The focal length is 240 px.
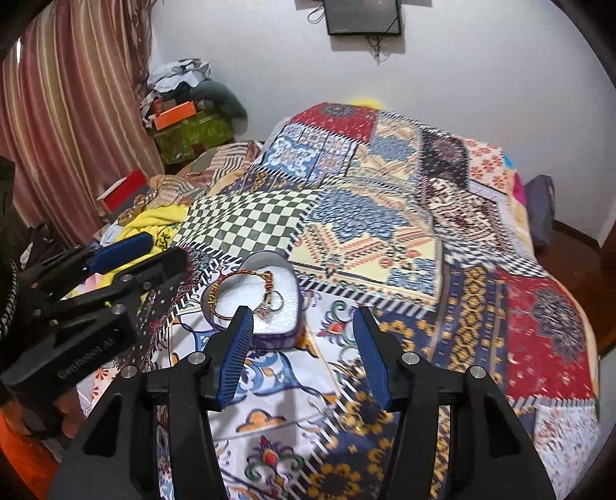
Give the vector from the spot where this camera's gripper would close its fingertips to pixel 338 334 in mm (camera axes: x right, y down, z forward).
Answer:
(36, 42, 91)

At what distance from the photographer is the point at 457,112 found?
932 mm

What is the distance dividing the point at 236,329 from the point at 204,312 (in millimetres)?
140

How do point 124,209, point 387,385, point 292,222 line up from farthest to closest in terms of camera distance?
point 124,209
point 292,222
point 387,385

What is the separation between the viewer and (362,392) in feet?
0.574

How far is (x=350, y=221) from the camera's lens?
0.926 ft

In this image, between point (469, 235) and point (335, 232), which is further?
point (469, 235)

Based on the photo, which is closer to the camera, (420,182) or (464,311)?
(464,311)

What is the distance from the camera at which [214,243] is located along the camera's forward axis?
0.307 meters

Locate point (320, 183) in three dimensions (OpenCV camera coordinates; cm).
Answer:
(4.3, -15.6, 50.5)

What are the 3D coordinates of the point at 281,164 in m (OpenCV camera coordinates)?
(-0.045, -0.214, 0.534)

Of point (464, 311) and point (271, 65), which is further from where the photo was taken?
point (271, 65)

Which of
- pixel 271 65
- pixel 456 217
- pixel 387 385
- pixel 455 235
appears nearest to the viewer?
pixel 387 385

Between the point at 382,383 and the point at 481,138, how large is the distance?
1.537m

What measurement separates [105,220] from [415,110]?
7.112 feet

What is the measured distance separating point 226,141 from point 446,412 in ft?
6.307

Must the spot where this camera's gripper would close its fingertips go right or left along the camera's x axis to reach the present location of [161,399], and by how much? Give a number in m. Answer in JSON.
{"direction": "left", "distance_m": 0.046}

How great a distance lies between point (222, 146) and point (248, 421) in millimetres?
1190

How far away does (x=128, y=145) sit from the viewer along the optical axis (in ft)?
4.209

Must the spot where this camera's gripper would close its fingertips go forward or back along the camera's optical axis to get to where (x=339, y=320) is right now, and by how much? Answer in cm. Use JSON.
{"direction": "forward", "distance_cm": 9.8}

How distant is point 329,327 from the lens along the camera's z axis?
22.6 centimetres

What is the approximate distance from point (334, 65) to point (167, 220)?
4.148 ft

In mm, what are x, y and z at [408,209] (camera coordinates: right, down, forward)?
(174, -72, 350)

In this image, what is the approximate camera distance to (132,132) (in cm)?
126.9

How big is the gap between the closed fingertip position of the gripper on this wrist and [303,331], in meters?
0.103

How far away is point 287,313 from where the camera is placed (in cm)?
21.3

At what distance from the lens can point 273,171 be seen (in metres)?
0.531
